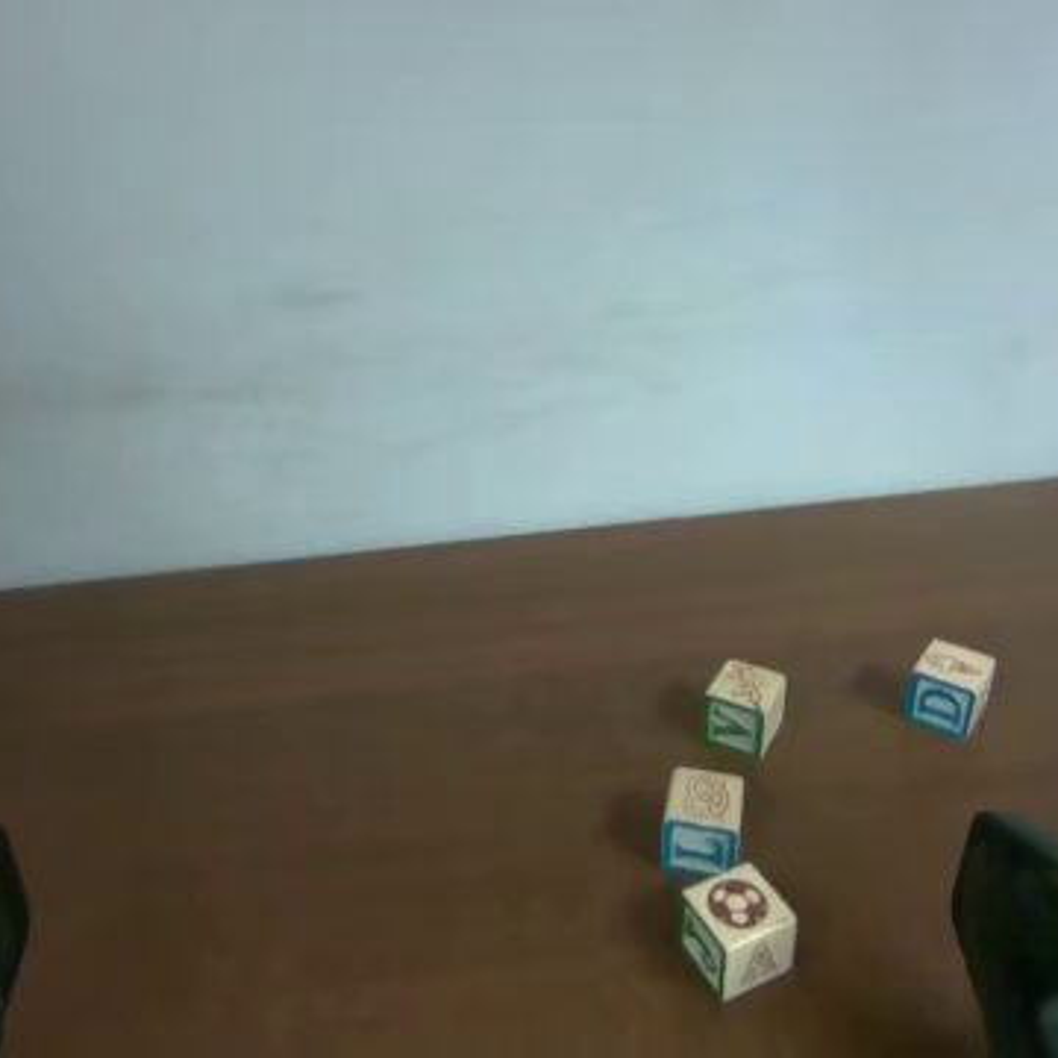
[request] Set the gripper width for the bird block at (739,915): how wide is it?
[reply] 41 millimeters
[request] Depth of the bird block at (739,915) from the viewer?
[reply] 341 millimeters
